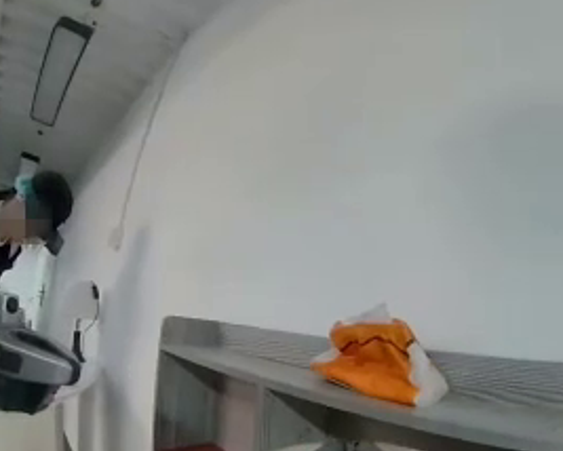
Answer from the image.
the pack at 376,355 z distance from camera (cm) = 30.1
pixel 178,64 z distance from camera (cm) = 180.0
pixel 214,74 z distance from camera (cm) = 124.6
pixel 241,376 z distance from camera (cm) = 38.7
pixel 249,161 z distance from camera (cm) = 80.1
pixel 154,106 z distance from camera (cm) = 181.9
